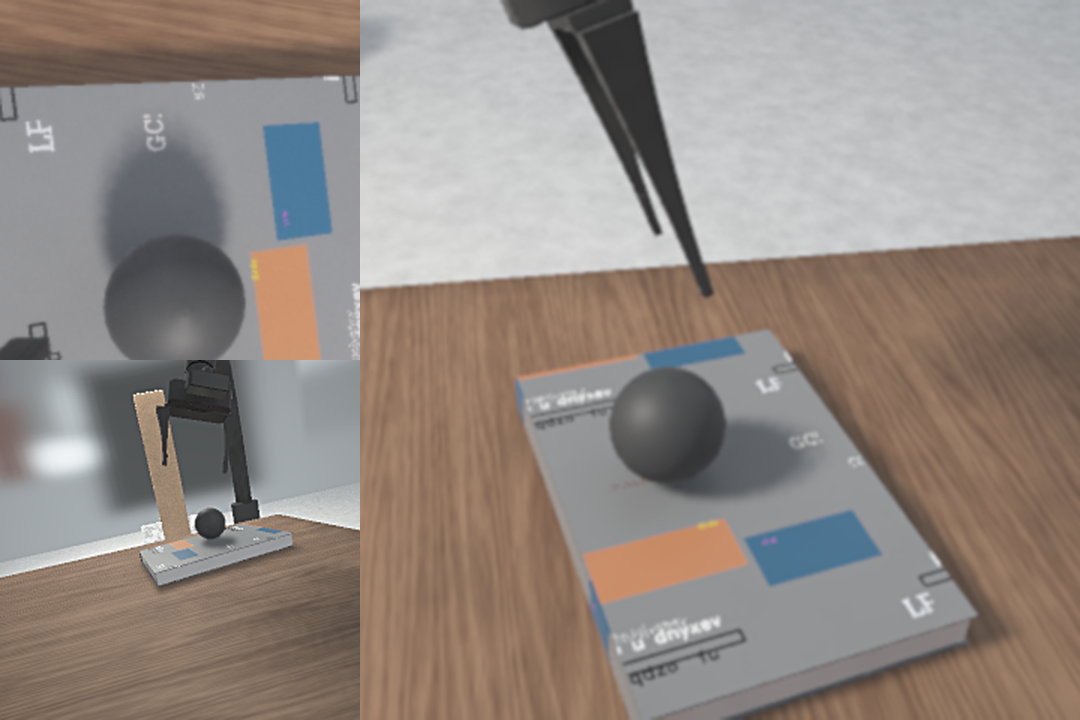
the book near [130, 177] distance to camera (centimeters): 23.4
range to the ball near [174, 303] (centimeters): 17.4
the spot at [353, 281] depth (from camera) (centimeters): 24.2
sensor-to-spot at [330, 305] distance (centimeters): 23.9
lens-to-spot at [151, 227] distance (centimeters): 23.3
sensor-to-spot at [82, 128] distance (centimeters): 23.4
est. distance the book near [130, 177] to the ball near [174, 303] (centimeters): 7.7
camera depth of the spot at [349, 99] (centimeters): 25.3
